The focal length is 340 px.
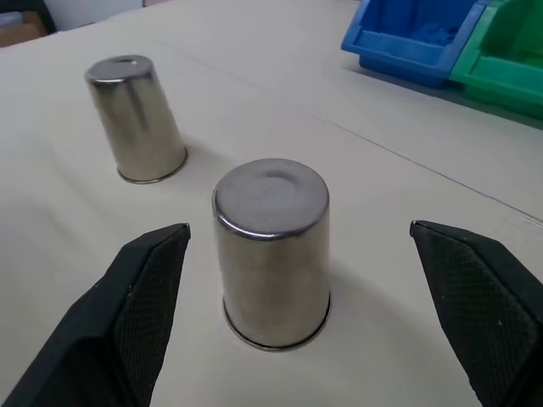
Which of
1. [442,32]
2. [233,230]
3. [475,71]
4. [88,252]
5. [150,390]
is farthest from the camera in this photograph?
[442,32]

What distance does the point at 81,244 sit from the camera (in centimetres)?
21.7

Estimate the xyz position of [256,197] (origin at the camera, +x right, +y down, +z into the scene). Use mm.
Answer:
(-4, -2, 132)

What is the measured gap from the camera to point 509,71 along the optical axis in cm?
28.1

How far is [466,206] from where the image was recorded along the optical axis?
22.9cm

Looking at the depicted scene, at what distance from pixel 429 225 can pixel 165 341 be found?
77mm

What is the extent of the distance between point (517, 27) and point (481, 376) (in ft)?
1.405

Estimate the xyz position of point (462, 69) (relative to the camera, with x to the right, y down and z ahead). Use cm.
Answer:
(17.6, -12.1, 29.9)

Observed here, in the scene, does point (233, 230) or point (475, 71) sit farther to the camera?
point (475, 71)

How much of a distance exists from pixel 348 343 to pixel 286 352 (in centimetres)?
3.1

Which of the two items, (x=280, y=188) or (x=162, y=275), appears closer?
(x=162, y=275)

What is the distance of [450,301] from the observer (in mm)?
82

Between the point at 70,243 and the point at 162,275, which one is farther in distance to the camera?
the point at 70,243

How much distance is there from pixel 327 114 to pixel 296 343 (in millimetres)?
223

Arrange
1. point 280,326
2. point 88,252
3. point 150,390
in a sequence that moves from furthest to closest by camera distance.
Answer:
1. point 88,252
2. point 280,326
3. point 150,390

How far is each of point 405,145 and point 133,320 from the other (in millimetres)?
271

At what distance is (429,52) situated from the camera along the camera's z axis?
32.0cm

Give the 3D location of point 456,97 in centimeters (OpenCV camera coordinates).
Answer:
(19.0, -10.6, 33.3)

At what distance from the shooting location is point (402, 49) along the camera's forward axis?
0.336m

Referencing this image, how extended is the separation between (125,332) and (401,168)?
24.6 centimetres

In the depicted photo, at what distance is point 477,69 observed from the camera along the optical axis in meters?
0.294

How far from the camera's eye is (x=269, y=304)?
144mm

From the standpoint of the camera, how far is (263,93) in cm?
35.7
